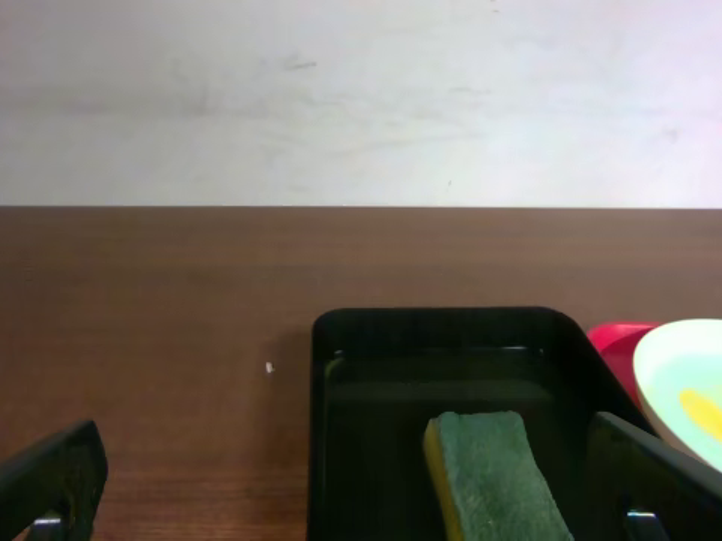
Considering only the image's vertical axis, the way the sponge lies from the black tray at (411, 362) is down.
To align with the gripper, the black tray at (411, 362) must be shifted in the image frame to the left.
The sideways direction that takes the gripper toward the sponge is right.
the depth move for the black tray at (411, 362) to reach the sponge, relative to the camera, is closer
